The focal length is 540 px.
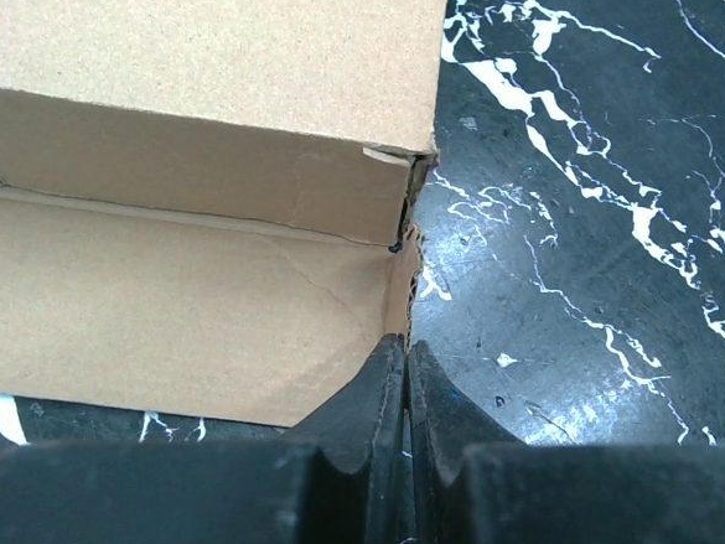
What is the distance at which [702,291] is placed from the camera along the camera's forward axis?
17.8 centimetres

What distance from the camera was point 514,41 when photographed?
0.677 feet

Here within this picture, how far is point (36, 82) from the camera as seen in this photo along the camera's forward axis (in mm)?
124

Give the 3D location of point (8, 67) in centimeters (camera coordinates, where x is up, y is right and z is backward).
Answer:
(4.4, -7.6, -12.4)

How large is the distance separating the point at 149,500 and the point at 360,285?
0.143 metres

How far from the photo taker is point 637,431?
164mm

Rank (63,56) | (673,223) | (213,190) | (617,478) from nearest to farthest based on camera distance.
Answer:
1. (617,478)
2. (63,56)
3. (213,190)
4. (673,223)

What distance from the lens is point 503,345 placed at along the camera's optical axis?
172 millimetres

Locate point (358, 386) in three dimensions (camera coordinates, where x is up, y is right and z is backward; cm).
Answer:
(-2.2, 0.0, -10.5)

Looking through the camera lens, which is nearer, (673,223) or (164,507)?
(164,507)

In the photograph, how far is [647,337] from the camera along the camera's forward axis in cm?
17.3

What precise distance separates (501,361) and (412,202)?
0.063 m

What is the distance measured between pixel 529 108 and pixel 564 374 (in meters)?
0.100

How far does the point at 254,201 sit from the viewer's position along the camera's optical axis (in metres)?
0.160

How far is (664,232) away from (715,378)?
54 mm

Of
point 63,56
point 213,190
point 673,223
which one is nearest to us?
point 63,56

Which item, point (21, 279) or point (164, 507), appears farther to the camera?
point (21, 279)

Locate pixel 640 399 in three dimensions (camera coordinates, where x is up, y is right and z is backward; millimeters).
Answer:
(-42, 92, -167)

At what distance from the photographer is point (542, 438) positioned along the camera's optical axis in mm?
164

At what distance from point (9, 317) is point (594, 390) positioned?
0.602 ft

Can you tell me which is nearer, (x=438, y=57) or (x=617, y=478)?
(x=617, y=478)

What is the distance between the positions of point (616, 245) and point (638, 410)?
57 mm

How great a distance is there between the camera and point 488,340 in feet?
0.566
